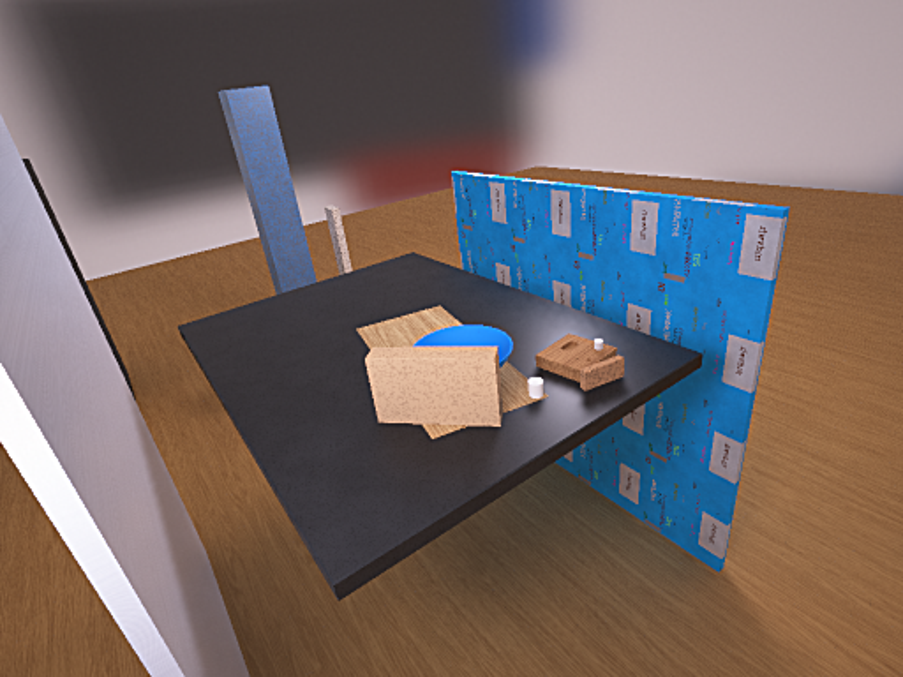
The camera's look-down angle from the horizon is 27 degrees.
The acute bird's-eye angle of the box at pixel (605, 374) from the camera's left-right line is 25 degrees.
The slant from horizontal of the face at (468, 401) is 90 degrees.
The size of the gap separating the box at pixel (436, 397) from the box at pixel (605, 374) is 137 millimeters.
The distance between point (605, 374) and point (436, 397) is 278 millimeters.
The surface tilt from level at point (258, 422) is 0 degrees.
